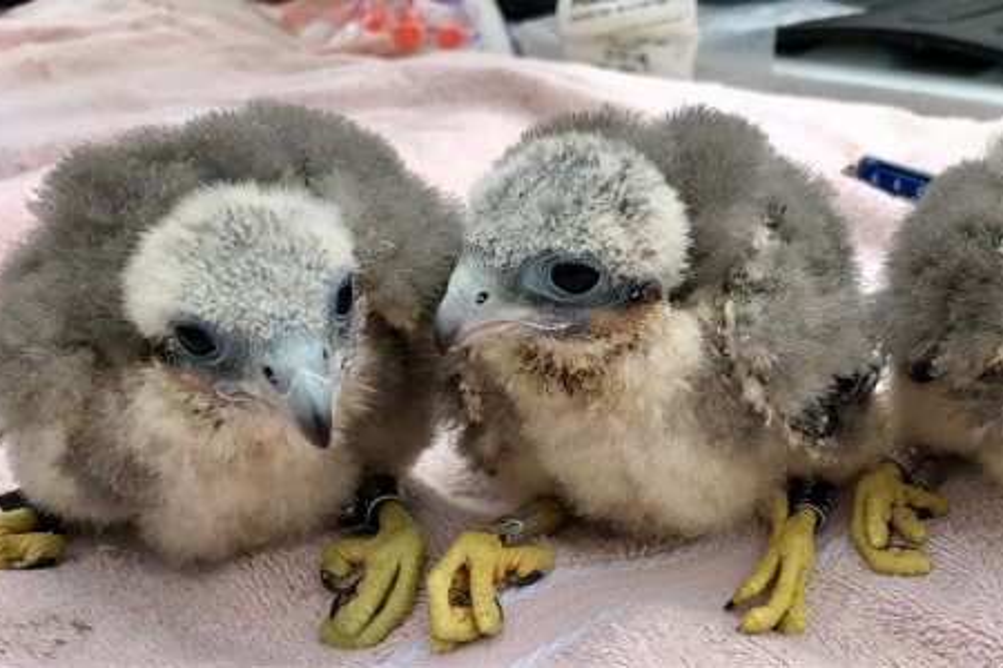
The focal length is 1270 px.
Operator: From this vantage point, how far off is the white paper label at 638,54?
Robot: 0.752 m
